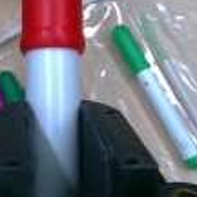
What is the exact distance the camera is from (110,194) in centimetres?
7.8

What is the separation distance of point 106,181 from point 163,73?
0.949 feet

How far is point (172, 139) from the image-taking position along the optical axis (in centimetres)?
34.0

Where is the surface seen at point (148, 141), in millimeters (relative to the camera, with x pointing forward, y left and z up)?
(343, -40, -36)

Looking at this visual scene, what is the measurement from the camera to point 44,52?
112 mm

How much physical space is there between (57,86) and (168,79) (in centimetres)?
26.3

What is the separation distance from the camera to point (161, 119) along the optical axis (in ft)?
1.12

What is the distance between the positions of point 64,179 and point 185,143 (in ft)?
0.80

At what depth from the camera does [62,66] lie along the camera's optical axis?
111 mm

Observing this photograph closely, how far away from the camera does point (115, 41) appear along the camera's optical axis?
35.6 cm

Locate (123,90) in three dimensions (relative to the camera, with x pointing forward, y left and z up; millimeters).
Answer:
(353, -19, 7)

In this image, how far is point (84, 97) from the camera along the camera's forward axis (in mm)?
346

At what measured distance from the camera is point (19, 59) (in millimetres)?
348

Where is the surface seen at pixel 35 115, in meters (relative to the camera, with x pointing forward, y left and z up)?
(0.110, 0.018, -0.005)

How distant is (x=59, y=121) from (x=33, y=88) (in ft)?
0.04

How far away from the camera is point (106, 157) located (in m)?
0.08

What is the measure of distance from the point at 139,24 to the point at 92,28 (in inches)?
1.69
